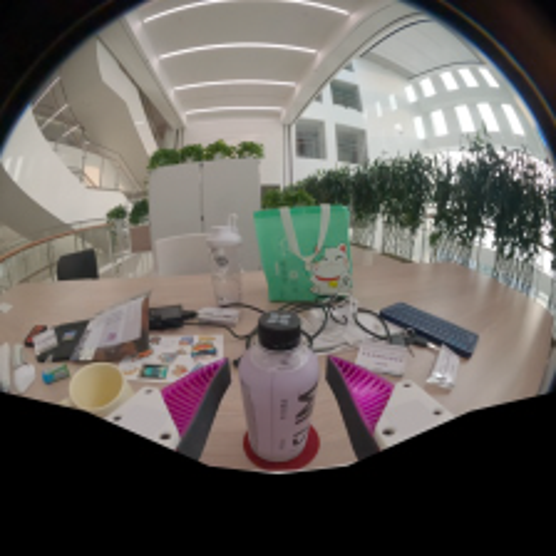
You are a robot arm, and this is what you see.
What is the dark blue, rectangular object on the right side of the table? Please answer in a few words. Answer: A computer keyboard.
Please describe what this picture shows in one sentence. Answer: A gripper with magenta-lined fingers is positioned around a bottle on a cluttered table in a bright, modern interior with greenery in the background.
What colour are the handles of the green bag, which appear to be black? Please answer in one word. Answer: White.
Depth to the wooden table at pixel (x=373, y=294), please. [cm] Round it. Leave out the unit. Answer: 67
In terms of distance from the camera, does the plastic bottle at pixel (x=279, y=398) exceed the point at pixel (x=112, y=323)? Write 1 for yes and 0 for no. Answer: 0
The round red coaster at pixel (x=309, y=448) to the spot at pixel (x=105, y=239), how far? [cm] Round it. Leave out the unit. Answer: 531
